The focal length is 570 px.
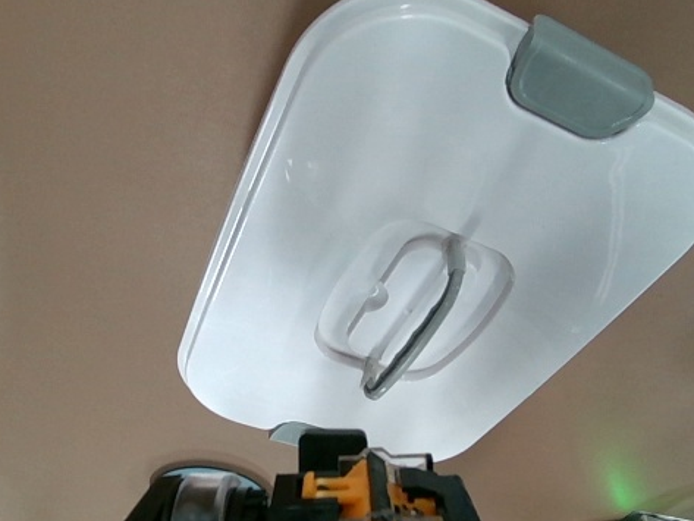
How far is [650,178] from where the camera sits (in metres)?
0.279

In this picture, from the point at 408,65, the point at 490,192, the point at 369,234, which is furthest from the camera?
the point at 369,234

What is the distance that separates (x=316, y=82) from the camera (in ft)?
0.834

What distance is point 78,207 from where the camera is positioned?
49.1cm

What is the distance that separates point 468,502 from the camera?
0.134m

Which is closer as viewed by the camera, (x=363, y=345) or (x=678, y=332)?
(x=363, y=345)

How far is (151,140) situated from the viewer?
1.470 ft

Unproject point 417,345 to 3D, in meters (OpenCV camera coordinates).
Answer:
(0.038, 0.047, 0.310)

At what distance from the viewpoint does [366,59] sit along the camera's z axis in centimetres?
24.7

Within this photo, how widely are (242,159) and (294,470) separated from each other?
468mm

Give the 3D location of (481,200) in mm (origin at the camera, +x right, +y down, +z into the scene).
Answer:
(68, -30, 290)

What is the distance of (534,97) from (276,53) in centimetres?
21.3

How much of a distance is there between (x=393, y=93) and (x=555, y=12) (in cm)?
19.4

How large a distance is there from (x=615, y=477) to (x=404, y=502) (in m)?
0.745

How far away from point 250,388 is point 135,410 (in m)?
0.357

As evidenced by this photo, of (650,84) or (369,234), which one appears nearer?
(650,84)

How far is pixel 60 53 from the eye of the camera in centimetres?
40.7

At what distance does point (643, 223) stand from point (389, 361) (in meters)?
0.166

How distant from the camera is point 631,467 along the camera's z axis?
73.1 cm

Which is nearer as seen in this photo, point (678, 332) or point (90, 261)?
point (90, 261)

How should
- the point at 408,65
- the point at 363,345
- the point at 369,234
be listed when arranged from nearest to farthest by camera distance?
the point at 408,65 → the point at 369,234 → the point at 363,345

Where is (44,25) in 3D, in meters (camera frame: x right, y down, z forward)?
(-0.208, -0.161, 0.395)

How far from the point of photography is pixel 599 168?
27.7 cm
